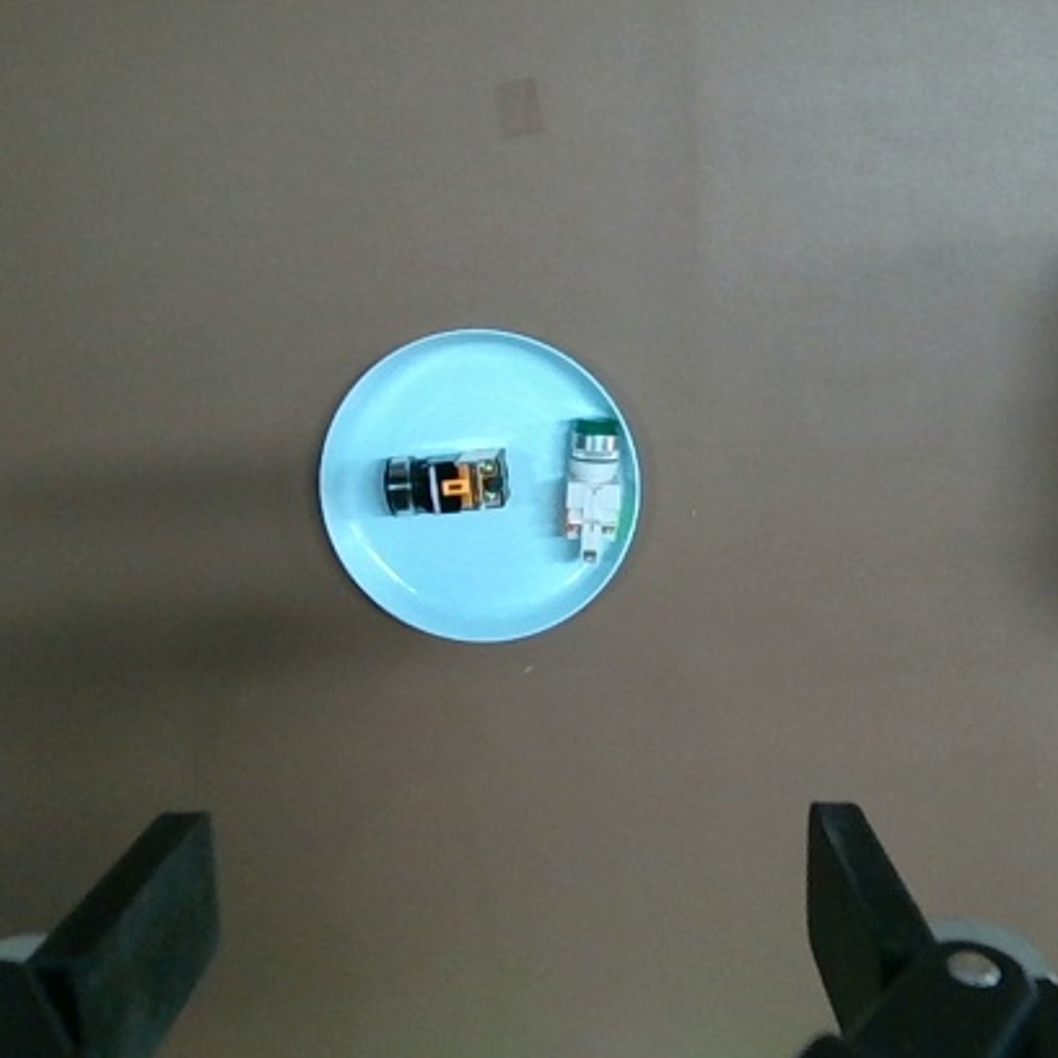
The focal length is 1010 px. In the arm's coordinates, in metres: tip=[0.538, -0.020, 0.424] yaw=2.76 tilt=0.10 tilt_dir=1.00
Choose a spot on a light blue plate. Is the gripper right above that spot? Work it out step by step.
Light blue plate: pixel (478, 574)
Where the gripper would land: (577, 417)
Offset right in the image: about -0.062 m
Offset up in the image: about -0.095 m
Image right, in the arm's axes = (cos(yaw), sin(yaw)) = (cos(2.76), sin(2.76)) = (-0.928, 0.372)
Image up, in the arm's axes = (-sin(yaw), cos(yaw)) = (-0.372, -0.928)
Move = offset right * image right + offset up * image up = -0.062 * (-0.928, 0.372) + (-0.095) * (-0.372, -0.928) = (0.093, 0.065) m
New position = tip + move = (0.538, -0.020) + (0.093, 0.065) = (0.631, 0.045) m
Length of the move = sqrt(0.093^2 + 0.065^2) = 0.113 m
Lined up (within 0.02 m)? 0.113 >= 0.02, so no
